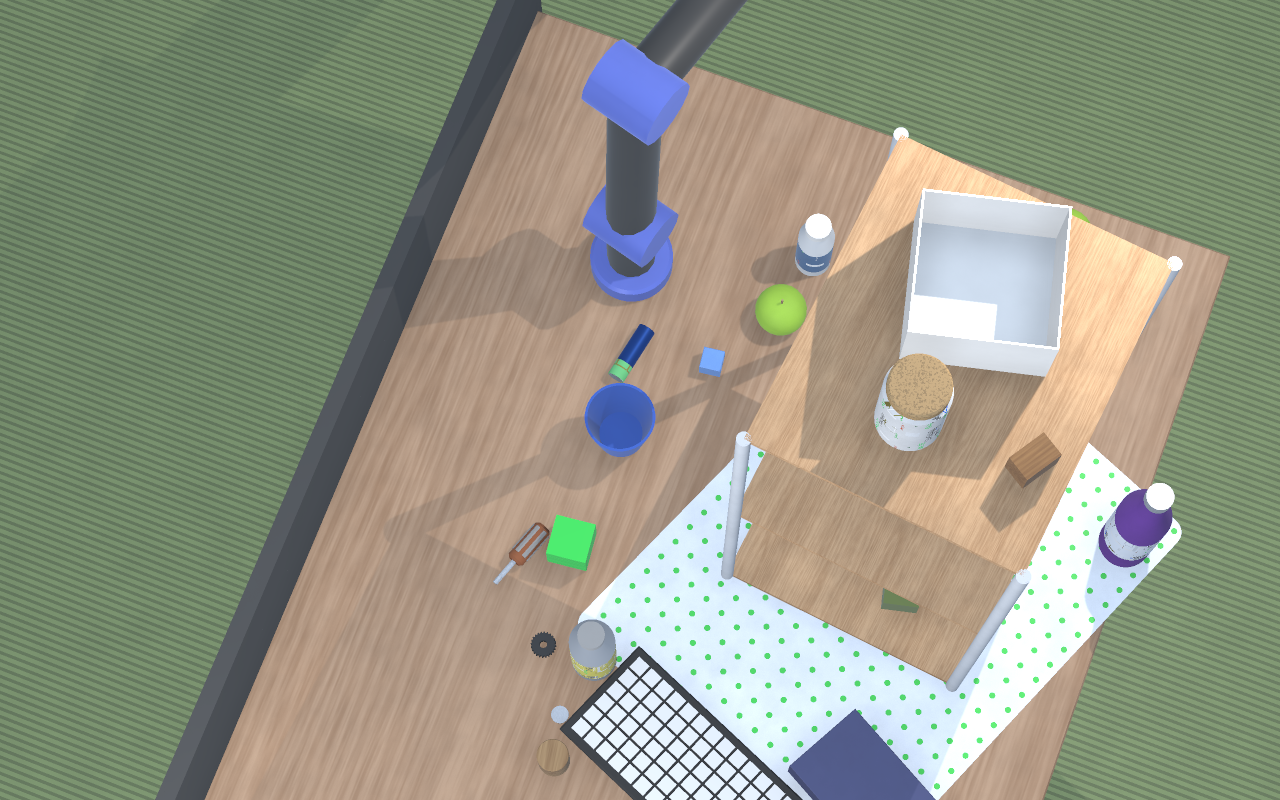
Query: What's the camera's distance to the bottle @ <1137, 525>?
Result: about 2.97 m
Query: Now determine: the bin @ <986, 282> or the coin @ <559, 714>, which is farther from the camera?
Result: the coin
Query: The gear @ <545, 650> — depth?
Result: about 3.09 m
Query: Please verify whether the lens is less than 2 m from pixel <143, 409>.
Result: no
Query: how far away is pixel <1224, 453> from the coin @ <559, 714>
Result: about 1.19 m
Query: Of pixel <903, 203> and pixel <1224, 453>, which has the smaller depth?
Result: pixel <903, 203>
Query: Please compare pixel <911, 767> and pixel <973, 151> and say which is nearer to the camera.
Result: pixel <911, 767>
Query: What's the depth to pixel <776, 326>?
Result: about 3.15 m
